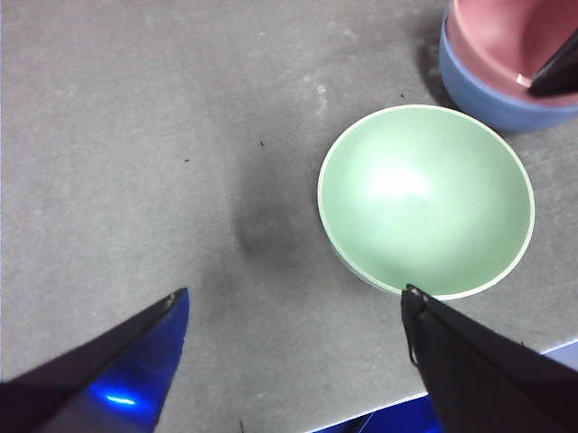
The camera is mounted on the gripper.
Bucketing x into two bins where bin 0 is the right half, which does the blue bowl at 486,104 fall in, column 0 or column 1? Format: JSON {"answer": "column 0"}
Using clock directions with 12 straight ahead, is the green bowl at 426,196 nearer 3 o'clock or 9 o'clock for someone behind the camera facing the same way? Format: JSON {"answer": "3 o'clock"}
